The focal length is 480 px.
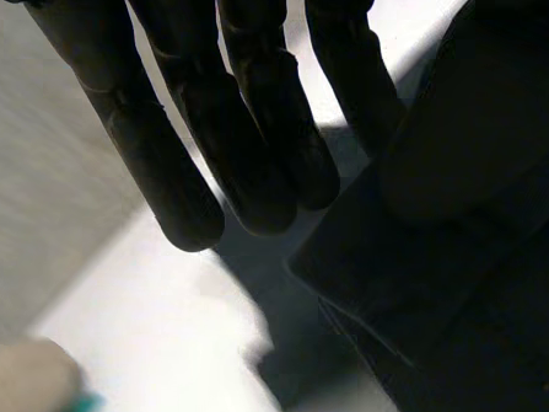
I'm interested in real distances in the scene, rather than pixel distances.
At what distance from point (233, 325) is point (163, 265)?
189 millimetres

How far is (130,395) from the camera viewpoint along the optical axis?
366 millimetres

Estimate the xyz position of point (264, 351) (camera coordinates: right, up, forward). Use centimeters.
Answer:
(-0.6, -9.0, 29.4)

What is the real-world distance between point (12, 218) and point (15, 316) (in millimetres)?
129

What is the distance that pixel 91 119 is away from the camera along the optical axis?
68.9 cm

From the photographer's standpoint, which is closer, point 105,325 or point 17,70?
point 105,325

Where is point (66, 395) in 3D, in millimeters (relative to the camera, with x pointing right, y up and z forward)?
(-162, -149, 382)

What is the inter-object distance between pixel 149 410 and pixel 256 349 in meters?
0.098

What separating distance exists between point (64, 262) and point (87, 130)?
18.2 centimetres

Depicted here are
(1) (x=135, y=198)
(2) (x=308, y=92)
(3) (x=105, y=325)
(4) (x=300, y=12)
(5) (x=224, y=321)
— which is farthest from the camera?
(4) (x=300, y=12)

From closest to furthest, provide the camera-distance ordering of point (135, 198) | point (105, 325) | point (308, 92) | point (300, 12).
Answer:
point (105, 325) < point (308, 92) < point (135, 198) < point (300, 12)

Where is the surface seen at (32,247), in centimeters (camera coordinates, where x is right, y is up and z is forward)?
(-31.6, -5.6, 65.9)

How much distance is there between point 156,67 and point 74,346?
16.14 inches

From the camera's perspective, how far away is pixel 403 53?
48.9cm

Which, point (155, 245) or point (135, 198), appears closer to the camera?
point (155, 245)

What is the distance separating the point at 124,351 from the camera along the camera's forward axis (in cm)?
42.5

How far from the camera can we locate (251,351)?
12.05 inches

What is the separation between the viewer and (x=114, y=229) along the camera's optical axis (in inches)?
28.03

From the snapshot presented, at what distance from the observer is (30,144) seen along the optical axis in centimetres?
65.3

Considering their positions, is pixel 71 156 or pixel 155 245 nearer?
pixel 155 245

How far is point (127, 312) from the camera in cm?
48.2

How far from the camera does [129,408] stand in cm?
35.3

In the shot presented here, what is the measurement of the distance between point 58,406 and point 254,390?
182mm
